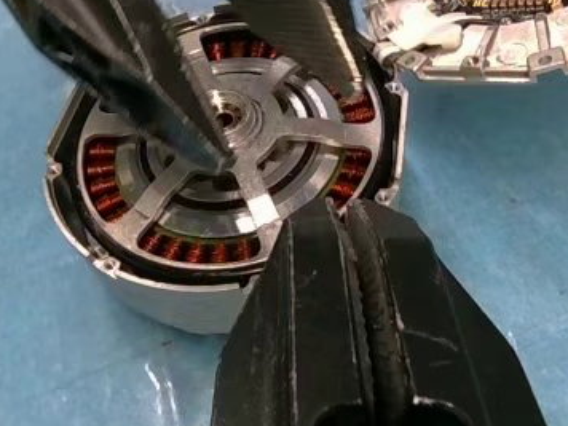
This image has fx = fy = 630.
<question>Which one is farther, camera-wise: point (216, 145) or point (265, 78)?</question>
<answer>Point (265, 78)</answer>
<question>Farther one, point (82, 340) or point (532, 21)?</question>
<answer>Point (82, 340)</answer>
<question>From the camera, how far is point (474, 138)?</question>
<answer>19.5 centimetres</answer>
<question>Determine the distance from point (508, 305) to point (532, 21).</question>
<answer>7.2 centimetres</answer>
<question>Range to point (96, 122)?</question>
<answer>16.5 centimetres</answer>
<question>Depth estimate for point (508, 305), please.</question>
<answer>16.7 centimetres</answer>
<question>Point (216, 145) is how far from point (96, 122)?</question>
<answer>7.9 centimetres</answer>
